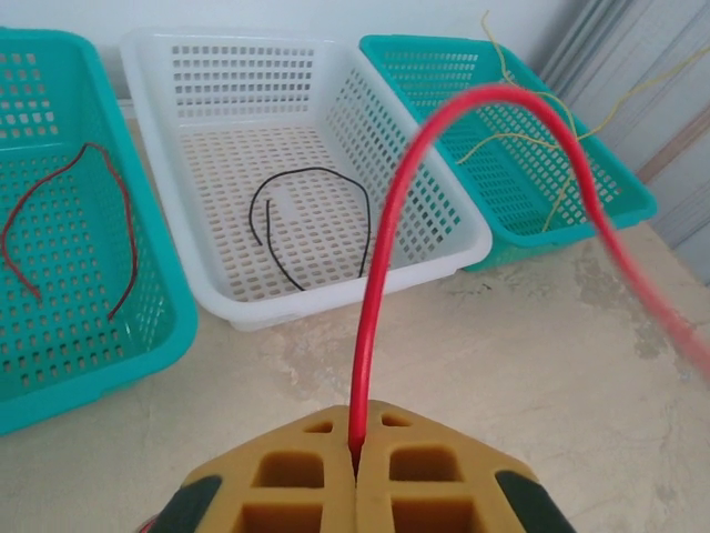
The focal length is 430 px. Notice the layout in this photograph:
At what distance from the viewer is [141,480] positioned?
300 millimetres

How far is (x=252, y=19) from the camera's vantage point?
56.8 centimetres

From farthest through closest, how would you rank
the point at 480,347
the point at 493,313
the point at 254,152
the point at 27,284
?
the point at 254,152
the point at 493,313
the point at 480,347
the point at 27,284

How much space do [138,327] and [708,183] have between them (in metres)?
0.796

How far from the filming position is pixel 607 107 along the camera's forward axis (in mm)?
757

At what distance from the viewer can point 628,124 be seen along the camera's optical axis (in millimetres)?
733

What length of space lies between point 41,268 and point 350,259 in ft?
0.914

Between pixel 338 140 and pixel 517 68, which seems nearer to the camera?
pixel 338 140

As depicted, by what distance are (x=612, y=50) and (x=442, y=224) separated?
57.2 centimetres

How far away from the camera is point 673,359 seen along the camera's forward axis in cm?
51.4

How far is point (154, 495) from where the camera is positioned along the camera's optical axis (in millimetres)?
297

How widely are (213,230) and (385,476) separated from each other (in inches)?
15.76

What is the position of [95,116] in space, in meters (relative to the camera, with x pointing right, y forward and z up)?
(-0.223, 0.376, 0.129)

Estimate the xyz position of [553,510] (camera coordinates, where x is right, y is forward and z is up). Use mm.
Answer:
(26, 54, -31)

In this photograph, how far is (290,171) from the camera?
1.648 ft

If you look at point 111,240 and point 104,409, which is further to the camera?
point 111,240

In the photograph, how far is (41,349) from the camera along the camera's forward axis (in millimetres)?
327
